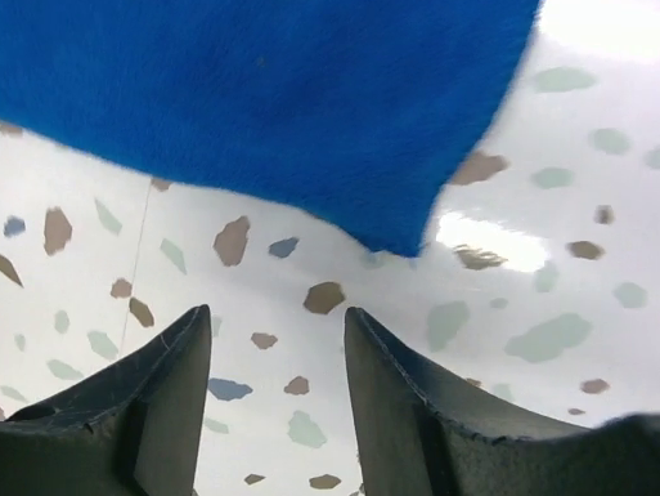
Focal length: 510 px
distance from fingertips to the blue cloth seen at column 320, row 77? Roughly is fine. 0.07 meters
